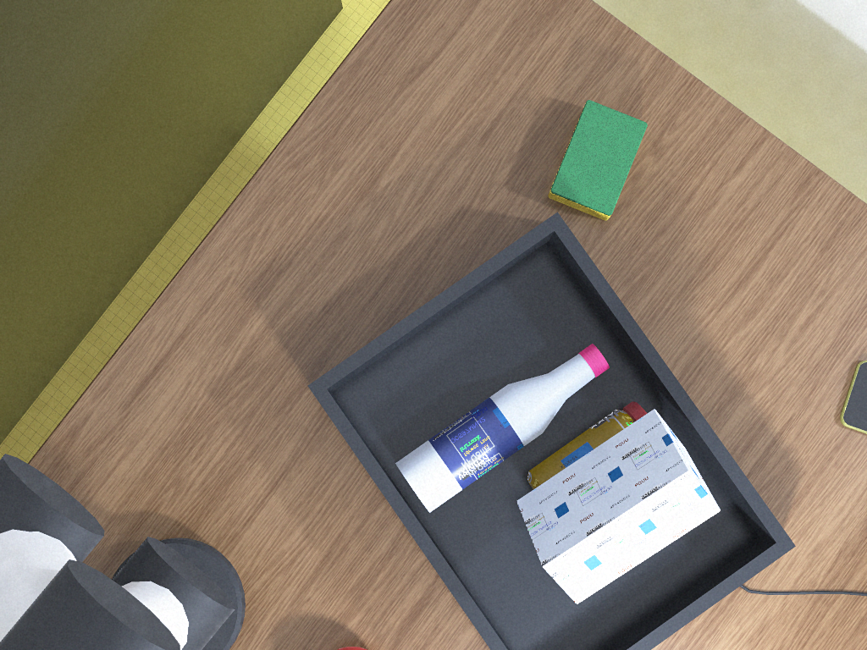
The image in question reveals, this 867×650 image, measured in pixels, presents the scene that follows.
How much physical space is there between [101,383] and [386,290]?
1.010 feet

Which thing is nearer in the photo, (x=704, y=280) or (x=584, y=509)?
(x=584, y=509)

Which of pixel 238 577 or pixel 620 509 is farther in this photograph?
pixel 238 577

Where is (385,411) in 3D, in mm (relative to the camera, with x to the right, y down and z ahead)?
(-49, 89, 1611)

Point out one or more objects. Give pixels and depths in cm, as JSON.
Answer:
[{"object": "box", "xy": [615, 507], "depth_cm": 143.6}]

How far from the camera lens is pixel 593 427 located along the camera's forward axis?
156.8 cm

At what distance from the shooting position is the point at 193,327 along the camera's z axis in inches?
63.82

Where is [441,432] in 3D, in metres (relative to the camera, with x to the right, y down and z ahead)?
(0.008, 0.107, 1.572)

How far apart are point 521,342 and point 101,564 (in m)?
0.48

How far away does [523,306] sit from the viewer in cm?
162.1

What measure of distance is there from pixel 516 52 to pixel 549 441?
1.334ft

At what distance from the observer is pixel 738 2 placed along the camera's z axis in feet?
6.17

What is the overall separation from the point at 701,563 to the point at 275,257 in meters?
0.54

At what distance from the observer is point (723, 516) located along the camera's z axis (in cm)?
160.3

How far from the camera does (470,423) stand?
1.56 meters

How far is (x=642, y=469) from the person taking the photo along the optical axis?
1450 mm

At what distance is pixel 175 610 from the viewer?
1357mm

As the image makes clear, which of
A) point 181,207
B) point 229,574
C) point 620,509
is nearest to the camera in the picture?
point 620,509
